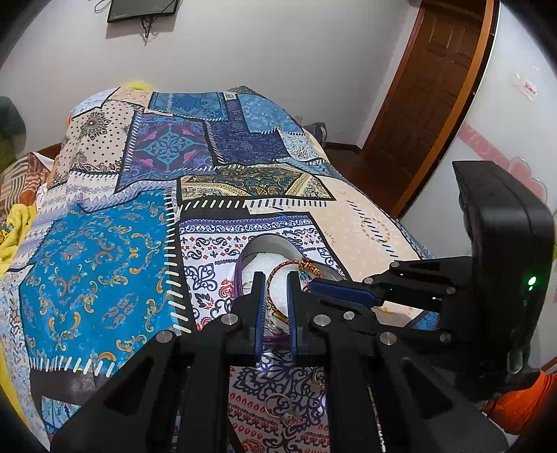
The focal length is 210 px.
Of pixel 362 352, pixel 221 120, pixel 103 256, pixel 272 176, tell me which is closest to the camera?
pixel 362 352

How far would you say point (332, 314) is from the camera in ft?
0.27

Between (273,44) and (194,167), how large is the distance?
122.7 centimetres

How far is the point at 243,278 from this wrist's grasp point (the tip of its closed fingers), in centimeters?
4.8

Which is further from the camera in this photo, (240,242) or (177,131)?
(177,131)

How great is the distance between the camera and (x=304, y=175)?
14.90 inches

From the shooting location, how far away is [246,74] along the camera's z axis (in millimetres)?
1128

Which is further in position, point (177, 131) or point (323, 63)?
point (323, 63)

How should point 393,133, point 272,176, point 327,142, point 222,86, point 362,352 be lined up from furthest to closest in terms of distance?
1. point 327,142
2. point 393,133
3. point 222,86
4. point 272,176
5. point 362,352

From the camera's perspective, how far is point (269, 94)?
1316 mm

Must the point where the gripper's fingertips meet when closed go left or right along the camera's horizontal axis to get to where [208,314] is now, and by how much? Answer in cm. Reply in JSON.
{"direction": "left", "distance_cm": 5.8}

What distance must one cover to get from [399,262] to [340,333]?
0.345 ft

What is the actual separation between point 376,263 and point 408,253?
0.279 feet

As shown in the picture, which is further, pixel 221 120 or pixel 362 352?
pixel 221 120

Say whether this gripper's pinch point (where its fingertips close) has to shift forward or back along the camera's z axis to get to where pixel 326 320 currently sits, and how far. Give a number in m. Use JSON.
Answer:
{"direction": "back", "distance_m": 0.054}

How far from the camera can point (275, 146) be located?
55.9 centimetres

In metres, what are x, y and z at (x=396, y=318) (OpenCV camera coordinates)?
(0.130, 0.104, 0.195)

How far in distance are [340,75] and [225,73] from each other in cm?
92.4

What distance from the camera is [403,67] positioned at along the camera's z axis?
4.277 feet

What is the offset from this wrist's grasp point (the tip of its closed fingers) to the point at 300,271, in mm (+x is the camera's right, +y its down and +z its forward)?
(19, 7, 54)

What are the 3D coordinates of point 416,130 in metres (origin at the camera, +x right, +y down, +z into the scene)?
(1.148, -0.786, 1.391)

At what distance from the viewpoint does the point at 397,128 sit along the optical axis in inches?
61.83

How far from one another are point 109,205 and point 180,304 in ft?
0.75

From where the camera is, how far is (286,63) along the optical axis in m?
1.16

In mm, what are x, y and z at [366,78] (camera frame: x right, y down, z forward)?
(781, -1294, 1467)

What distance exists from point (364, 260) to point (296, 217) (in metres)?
0.10

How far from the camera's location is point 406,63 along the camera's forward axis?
1.26 m
